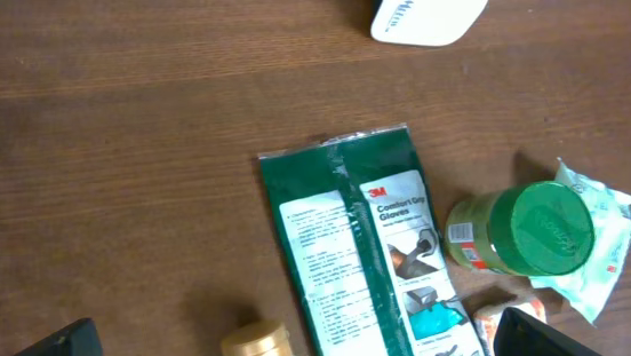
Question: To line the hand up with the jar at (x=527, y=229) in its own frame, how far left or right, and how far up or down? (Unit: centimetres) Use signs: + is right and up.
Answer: (16.3, -5.2)

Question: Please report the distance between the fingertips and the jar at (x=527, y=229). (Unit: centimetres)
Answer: 22.6

